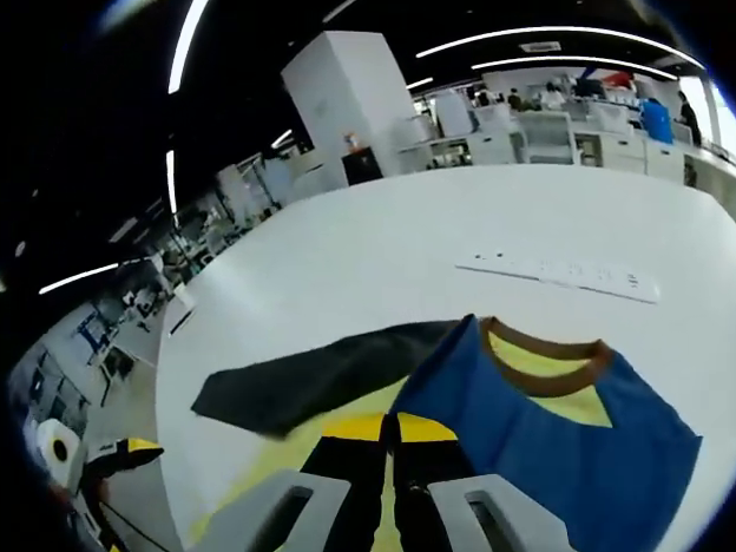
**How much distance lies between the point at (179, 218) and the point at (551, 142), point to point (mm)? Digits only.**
6078

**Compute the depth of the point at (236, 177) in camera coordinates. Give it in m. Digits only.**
4.853

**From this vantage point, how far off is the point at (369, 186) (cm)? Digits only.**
109.9

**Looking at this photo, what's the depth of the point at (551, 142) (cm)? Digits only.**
131.2

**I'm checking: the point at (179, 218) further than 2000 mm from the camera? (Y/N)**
Y

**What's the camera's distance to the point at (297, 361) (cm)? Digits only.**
31.0

